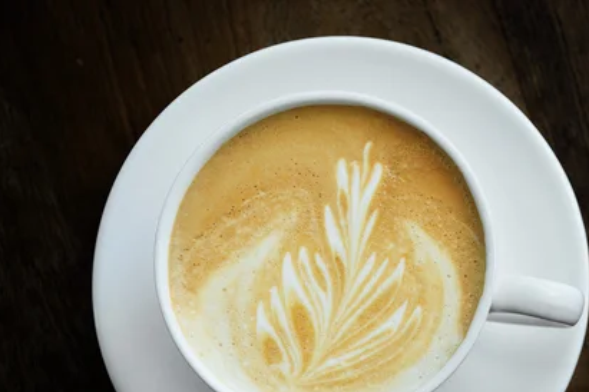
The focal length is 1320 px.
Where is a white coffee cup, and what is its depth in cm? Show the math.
Location: (490, 302)
Endpoints: (155, 242), (581, 311)
Size in pixels = sqrt((581 - 155)**2 + (311 - 242)**2) = 432 px
True size ~ 12.1 cm
Depth = focal length * true size / size in pixels = 1320 * 12.1 / 432 = 37.0 cm
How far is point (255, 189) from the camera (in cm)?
38.5
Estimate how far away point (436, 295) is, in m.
0.384
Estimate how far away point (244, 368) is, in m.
0.383
